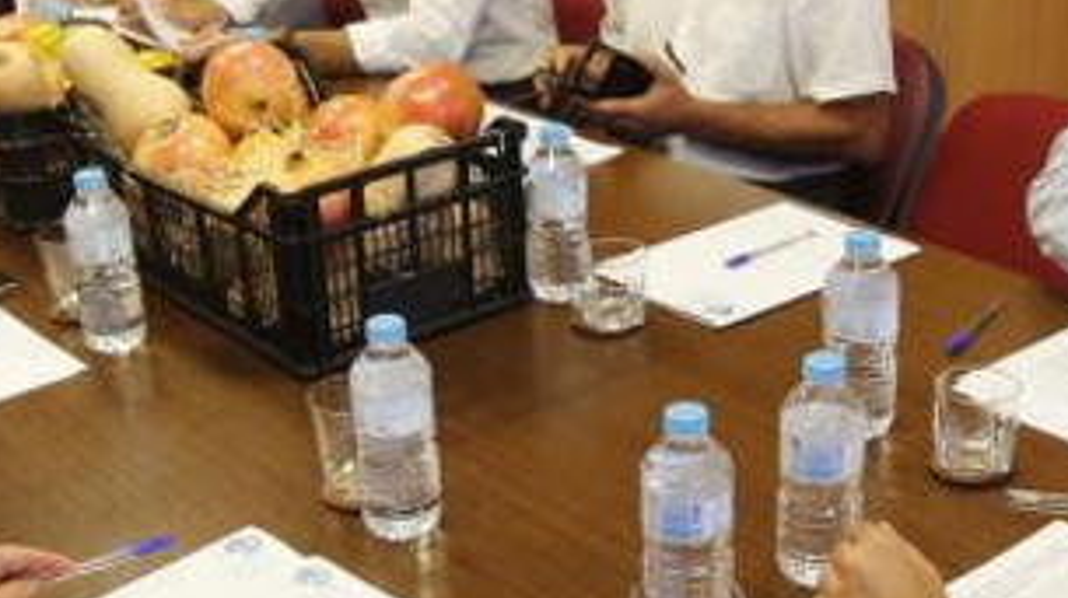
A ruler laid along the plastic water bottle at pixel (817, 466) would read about 0.14 metres.
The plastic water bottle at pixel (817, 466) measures 0.05 metres across.
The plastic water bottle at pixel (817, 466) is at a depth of 1.14 metres.
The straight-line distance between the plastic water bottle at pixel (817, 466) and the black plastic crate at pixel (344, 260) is 0.45 metres.
